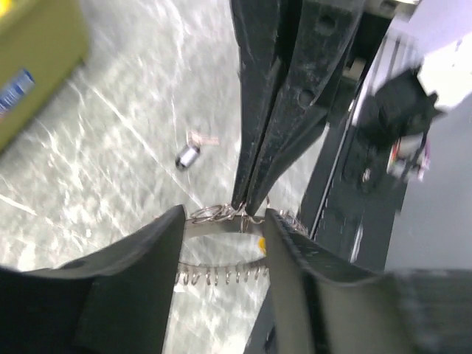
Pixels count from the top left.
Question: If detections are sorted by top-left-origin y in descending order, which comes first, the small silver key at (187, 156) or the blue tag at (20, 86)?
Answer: The small silver key

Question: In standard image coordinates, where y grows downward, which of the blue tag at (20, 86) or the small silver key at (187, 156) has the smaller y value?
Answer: The blue tag

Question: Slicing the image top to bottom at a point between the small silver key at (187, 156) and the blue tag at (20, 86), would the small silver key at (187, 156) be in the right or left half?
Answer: Right

